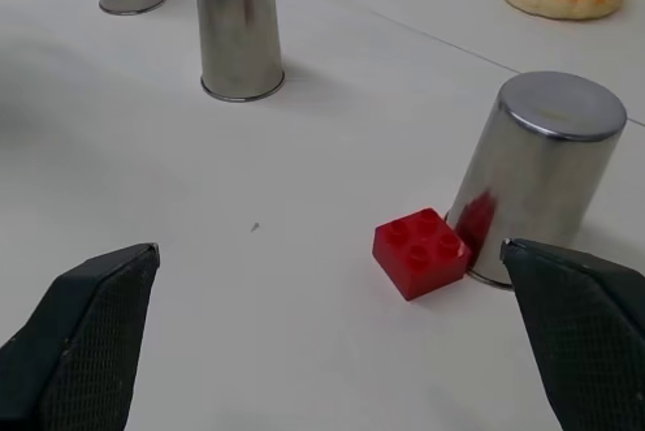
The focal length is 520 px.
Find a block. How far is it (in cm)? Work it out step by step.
Location: (420, 251)
Endpoints: (384, 270), (457, 233)
Span in the image = sqrt((457 - 384)**2 + (270 - 233)**2) = 82 px
Physical span ~ 3.5 cm
Depth = focal length * physical span / span in the image = 520 * 3.5 / 82 = 22.2 cm
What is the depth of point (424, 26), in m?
0.403
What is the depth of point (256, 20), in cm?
30.3
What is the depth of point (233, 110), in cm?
32.7
